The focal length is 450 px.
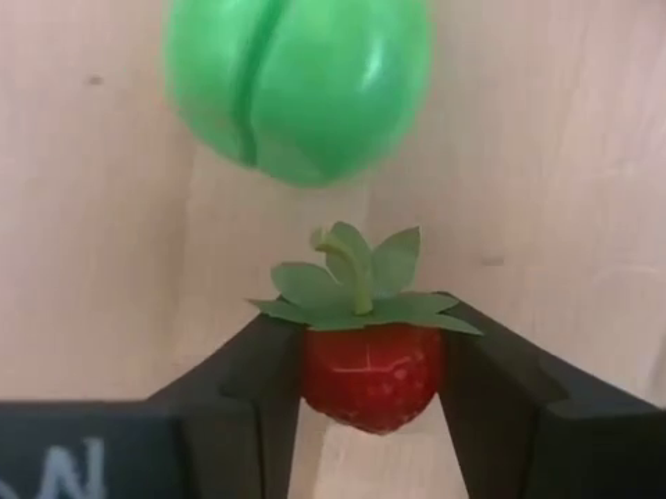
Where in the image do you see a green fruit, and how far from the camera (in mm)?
[296, 83], 70 mm

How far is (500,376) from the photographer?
0.236 ft

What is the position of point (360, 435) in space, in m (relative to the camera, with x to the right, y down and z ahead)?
(0.008, 0.056, 0.136)

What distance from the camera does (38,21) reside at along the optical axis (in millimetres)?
107

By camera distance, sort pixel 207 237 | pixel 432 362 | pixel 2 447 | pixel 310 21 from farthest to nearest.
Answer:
pixel 207 237
pixel 432 362
pixel 310 21
pixel 2 447

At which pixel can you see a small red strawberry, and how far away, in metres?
(371, 373), 0.085 metres

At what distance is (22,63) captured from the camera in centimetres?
10.9

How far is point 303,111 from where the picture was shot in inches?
2.82

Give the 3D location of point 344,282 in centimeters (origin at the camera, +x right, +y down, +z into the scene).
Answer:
(0.3, 0.7, 10.1)

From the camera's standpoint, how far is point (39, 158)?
0.114 meters

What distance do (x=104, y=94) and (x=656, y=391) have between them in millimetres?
179

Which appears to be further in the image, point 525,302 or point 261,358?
point 525,302

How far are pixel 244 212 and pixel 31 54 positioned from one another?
2.56 inches

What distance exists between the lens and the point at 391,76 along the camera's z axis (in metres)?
0.072

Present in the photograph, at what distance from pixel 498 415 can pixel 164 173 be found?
3.75 inches

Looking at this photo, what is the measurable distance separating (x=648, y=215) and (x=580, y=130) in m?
0.032

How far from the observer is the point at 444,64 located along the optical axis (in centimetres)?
11.5

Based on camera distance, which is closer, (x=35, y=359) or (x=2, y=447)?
(x=2, y=447)

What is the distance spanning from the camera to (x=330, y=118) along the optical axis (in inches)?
2.84
